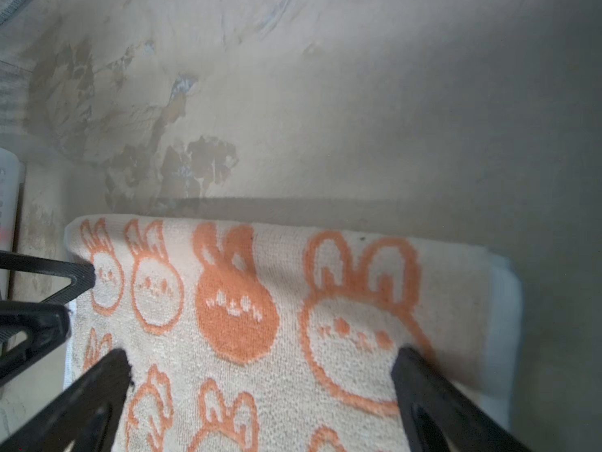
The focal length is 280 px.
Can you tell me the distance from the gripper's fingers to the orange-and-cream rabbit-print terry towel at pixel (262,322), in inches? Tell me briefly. The separation between the fingertips and the orange-and-cream rabbit-print terry towel at pixel (262,322) measures 1.3in.
